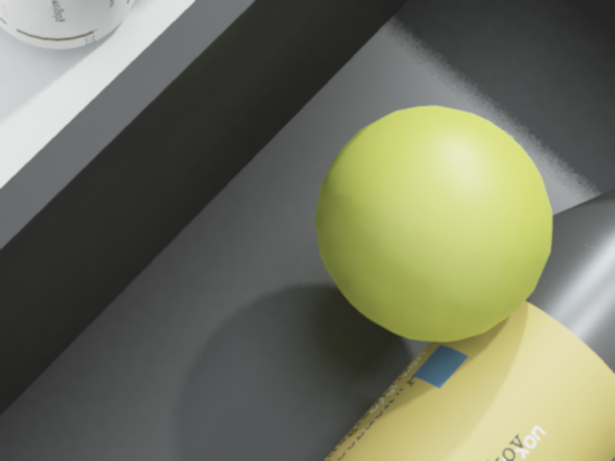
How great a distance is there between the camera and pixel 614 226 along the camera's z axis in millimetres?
530

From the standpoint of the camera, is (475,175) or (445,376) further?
(445,376)

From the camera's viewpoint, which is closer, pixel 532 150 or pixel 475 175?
pixel 475 175

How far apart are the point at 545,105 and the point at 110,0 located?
0.18m

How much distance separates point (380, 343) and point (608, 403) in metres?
0.10

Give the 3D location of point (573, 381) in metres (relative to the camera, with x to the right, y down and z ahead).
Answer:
(0.090, 0.051, 0.506)

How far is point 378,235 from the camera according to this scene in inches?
18.69

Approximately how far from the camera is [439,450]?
49.7cm

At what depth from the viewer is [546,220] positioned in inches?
19.29

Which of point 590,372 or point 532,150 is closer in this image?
point 590,372

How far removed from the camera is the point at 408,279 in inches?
18.73

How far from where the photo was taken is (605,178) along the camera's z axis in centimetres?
60.8

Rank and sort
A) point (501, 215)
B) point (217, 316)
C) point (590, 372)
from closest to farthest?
point (501, 215) < point (590, 372) < point (217, 316)

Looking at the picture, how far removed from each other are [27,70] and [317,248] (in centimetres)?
13.8

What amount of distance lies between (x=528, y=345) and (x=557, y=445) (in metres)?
0.04

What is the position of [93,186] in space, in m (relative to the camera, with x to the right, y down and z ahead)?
(-0.063, -0.013, 0.439)

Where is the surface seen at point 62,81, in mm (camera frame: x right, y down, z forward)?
(-98, -60, 603)

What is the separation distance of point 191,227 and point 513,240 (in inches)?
6.20

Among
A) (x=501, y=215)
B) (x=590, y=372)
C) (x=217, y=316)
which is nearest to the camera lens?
(x=501, y=215)

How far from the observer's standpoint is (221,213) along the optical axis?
590mm

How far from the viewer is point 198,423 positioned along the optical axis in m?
0.57

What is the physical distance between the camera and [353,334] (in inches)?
22.89

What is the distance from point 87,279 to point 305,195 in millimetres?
112
